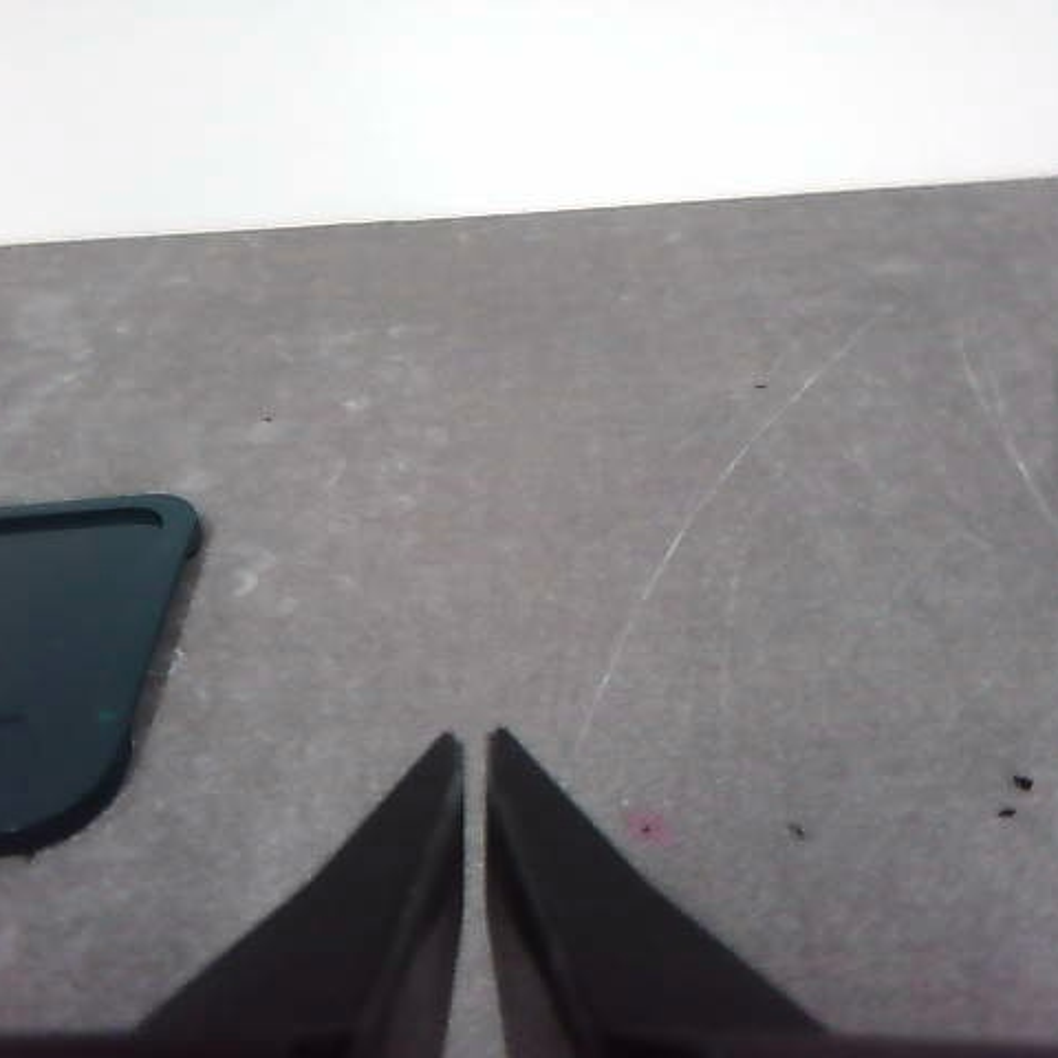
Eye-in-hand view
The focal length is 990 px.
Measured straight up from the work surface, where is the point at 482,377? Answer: 0.0 centimetres
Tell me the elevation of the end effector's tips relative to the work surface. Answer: 11.5 centimetres
